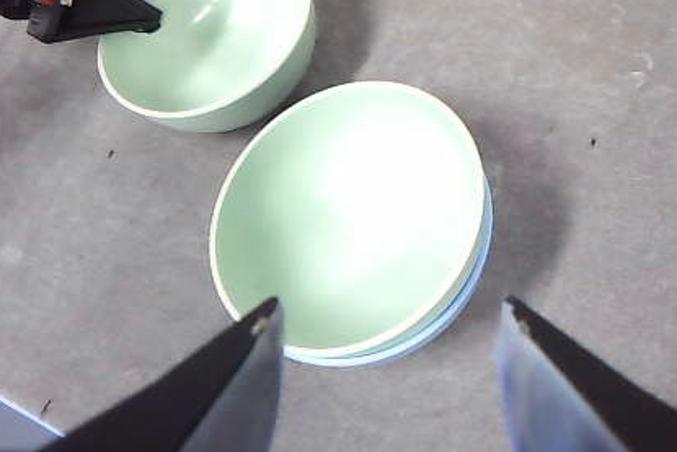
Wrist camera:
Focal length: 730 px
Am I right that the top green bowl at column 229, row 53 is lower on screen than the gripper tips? No
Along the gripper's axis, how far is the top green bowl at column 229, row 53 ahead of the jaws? Approx. 14.4 inches
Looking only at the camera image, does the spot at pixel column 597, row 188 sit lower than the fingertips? No
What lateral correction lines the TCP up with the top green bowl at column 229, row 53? Left 4.2 inches
